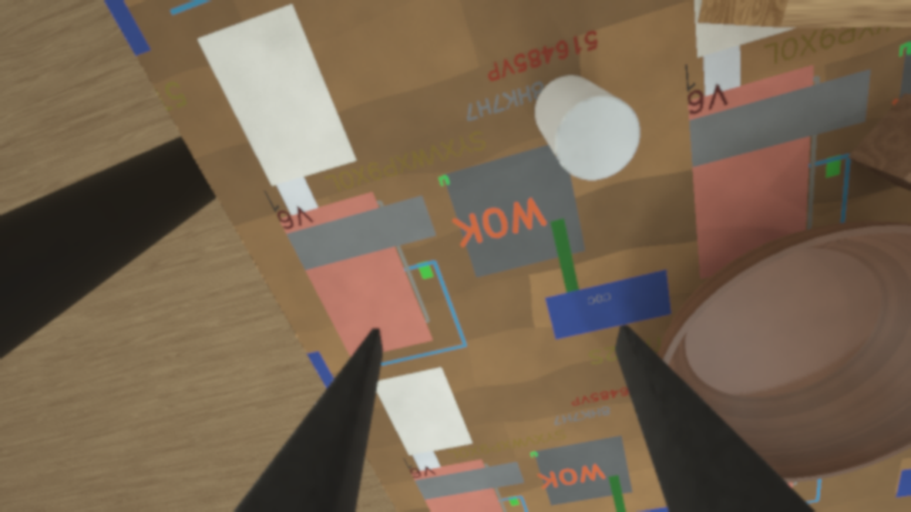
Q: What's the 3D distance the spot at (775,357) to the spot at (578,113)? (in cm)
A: 20.5 cm.
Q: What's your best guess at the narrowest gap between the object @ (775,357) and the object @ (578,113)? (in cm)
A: 7.8 cm.
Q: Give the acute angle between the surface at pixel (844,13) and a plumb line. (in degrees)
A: 90°.
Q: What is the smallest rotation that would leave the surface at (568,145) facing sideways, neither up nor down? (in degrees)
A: 90°.
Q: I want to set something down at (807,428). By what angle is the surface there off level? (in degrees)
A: 50°.
